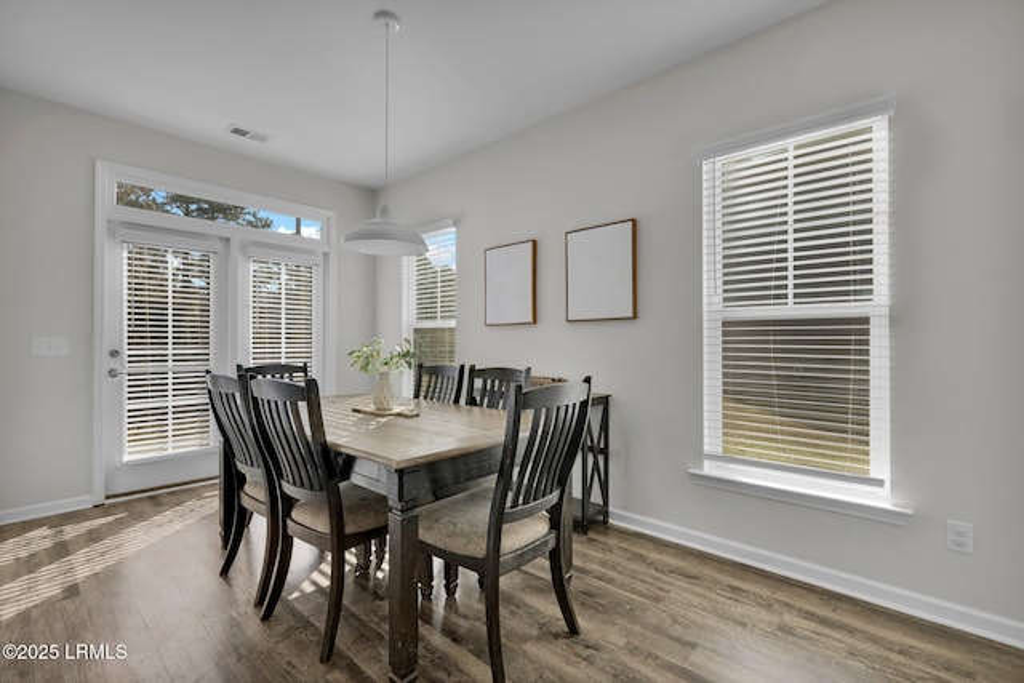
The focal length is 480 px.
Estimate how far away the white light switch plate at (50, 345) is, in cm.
319.9
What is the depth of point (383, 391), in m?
2.531
